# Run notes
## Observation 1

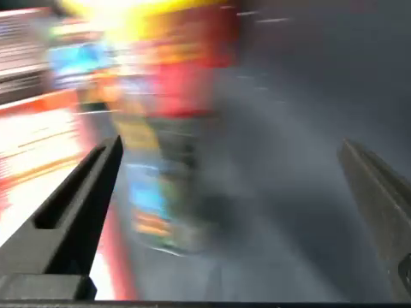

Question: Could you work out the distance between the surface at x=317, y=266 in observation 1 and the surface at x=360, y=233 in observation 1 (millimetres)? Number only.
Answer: 58

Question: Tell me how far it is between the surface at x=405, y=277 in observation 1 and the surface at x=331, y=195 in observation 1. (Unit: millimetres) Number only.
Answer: 145

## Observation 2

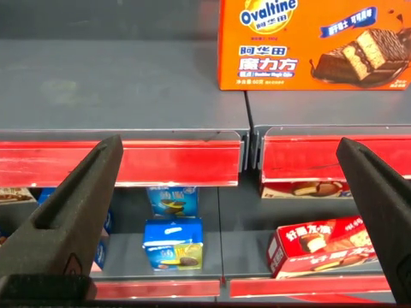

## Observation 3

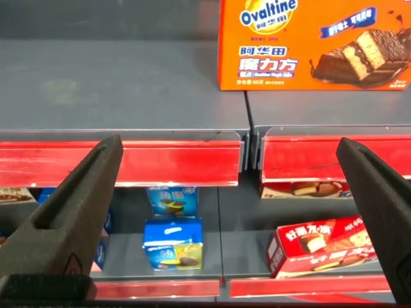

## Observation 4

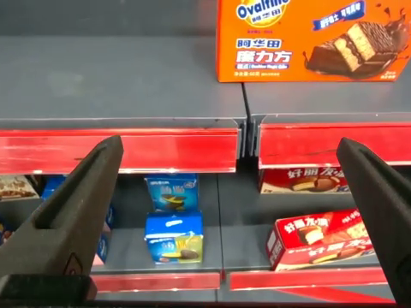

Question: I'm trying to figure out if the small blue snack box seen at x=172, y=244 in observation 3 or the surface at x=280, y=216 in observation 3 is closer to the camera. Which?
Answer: small blue snack box seen at x=172, y=244 in observation 3

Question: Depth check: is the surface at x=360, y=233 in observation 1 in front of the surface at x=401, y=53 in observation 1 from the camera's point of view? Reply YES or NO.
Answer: NO

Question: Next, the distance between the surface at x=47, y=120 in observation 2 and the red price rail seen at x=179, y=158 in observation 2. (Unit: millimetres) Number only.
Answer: 112

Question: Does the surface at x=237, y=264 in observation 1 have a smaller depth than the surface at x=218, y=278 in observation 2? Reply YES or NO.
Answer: YES

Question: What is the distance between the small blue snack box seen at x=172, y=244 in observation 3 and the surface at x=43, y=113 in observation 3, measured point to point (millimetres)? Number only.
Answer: 303

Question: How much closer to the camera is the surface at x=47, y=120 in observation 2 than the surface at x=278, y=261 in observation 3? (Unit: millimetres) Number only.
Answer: 277

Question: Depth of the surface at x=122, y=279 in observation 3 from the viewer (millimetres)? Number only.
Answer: 540

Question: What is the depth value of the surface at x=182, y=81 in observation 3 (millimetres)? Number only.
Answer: 261

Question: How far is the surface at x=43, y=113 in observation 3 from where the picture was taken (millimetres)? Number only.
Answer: 232

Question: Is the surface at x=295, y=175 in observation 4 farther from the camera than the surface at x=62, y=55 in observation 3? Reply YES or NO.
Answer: YES

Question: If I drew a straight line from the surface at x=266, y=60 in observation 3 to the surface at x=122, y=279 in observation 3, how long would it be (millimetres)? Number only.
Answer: 494

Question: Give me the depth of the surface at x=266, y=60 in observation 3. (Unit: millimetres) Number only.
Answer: 229

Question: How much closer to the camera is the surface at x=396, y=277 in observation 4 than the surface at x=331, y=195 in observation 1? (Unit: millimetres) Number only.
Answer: 133

